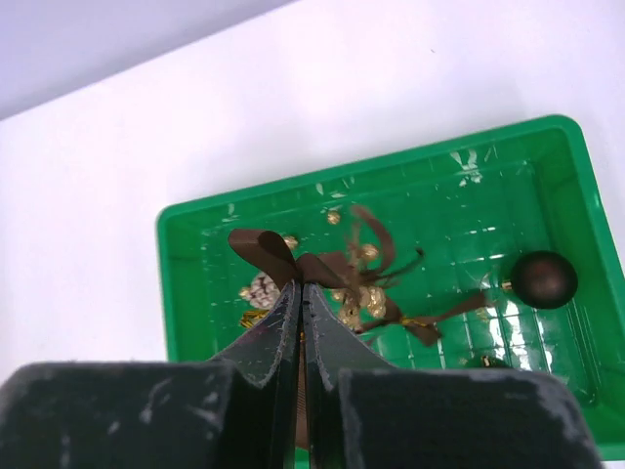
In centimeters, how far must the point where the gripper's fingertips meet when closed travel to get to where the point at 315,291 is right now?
2.0

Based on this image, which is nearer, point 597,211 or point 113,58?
point 597,211

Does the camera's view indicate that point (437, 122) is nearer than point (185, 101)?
Yes

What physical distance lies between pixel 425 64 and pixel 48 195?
1.588 ft

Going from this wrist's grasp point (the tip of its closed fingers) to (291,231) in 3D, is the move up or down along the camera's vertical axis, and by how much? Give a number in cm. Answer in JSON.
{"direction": "up", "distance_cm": 2.7}

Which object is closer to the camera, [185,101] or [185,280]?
[185,280]

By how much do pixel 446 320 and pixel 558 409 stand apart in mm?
334

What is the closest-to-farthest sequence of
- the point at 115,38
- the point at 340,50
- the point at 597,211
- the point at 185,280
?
the point at 597,211 < the point at 185,280 < the point at 340,50 < the point at 115,38

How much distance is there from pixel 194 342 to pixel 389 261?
0.20 metres

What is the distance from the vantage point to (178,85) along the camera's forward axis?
1.513 ft

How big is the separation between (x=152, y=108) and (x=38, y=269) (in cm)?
24.8

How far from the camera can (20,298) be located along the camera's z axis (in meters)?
0.48

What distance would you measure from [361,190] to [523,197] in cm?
14.6

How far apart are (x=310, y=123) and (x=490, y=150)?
0.18 meters

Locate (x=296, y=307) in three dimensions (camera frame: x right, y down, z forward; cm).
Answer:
(-0.5, 2.1, 11.3)

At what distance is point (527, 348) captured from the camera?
1.061ft

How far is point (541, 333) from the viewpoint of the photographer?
12.67 inches

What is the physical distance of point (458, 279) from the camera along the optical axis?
348mm

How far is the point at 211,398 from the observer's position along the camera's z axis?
0.104 ft

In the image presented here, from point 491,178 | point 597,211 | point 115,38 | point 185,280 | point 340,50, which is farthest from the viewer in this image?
point 115,38

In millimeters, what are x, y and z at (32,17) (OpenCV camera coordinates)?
(-293, -231, 397)

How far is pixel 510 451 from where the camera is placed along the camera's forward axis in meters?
0.03

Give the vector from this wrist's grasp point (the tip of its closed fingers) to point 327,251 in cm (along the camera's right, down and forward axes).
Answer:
(1.9, -0.6, 23.2)

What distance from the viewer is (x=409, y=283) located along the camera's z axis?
1.173ft

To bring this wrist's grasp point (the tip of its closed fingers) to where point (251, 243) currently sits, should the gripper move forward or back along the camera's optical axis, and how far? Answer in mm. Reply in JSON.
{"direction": "back", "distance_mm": 25}

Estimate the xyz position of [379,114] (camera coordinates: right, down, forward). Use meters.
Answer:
(0.069, -0.126, 0.391)

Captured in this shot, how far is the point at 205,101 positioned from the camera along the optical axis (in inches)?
17.63
